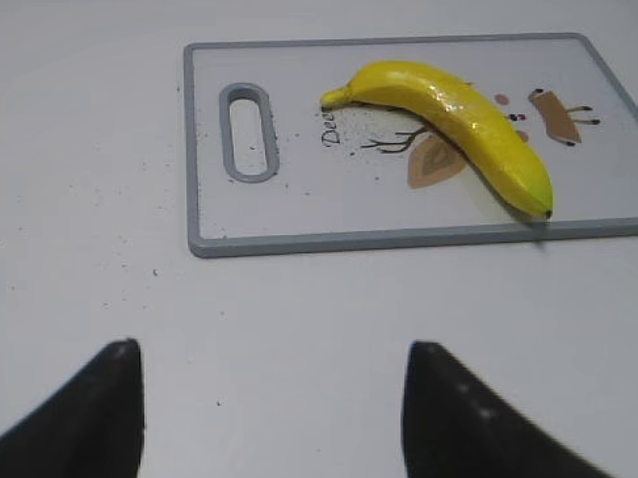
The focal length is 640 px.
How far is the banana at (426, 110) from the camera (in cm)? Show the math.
True size ≈ 16.0 cm
Endpoints: (356, 74), (548, 175)
Apparent size = √((548 - 356)² + (175 - 74)²) = 217 px
Depth = focal length × true size / apparent size = 640 × 16.0 / 217 = 47.2 cm
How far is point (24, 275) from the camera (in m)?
0.40
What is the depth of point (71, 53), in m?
0.55
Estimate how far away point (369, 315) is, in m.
0.39
